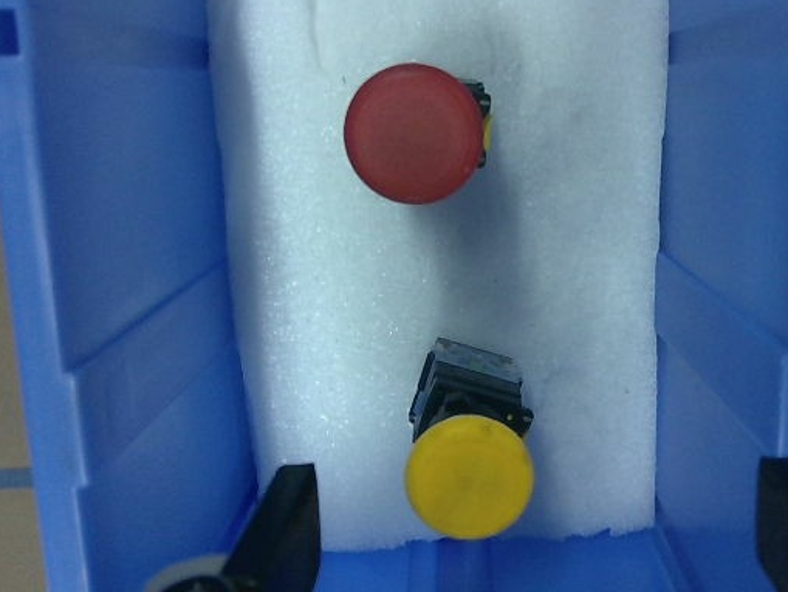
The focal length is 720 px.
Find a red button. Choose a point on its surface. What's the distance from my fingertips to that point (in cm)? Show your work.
Where the fingertips would meet: at (532, 480), depth ≈ 16.0 cm
Red button: at (412, 120), depth ≈ 19.2 cm
Forward = object depth - fingertip depth = 19.2 - 16.0 = 3.2 cm
Right of the fingertips ≈ -2.9 cm
Down from the fingertips ≈ -8.5 cm
Straight-line distance = √(forward² + right² + down²) = √(3.2² + (-2.9)² + (-8.5)²) = 9.5 cm
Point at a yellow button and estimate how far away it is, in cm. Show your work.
Position in the image: (469, 468)
Edge pixels: (406, 477), (533, 477)
Span in the image = 533 - 406 = 127 px
Actual span ≈ 3.7 cm
Depth = focal length · actual span / span in the image = 720 · 3.7 / 127 = 21.0 cm
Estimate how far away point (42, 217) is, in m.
0.167
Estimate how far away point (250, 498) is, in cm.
29.7
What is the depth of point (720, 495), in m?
0.229
